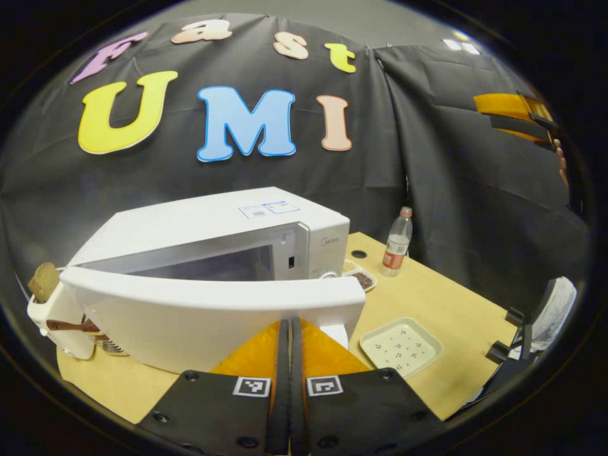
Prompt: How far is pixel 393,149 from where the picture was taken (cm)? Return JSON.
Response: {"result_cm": 84.5}

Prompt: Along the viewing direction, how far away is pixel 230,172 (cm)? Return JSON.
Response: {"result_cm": 61.1}

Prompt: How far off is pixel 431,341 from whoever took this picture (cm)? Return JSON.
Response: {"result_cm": 31.5}

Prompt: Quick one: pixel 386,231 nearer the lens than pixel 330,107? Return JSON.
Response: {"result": false}

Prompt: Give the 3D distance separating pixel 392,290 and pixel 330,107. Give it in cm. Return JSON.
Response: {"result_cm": 81.4}

